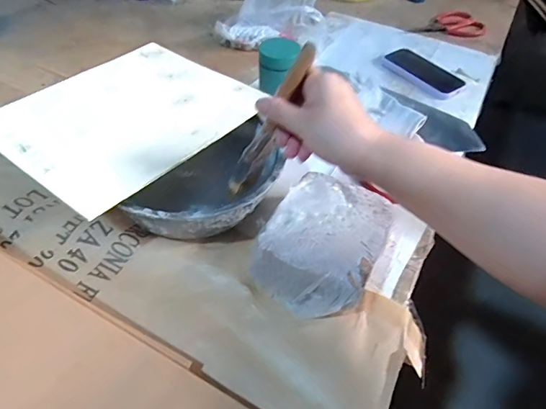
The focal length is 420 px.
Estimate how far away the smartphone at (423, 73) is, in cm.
77.2
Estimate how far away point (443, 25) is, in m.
0.90
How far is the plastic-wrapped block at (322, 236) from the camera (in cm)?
45.0
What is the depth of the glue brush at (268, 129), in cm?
39.8
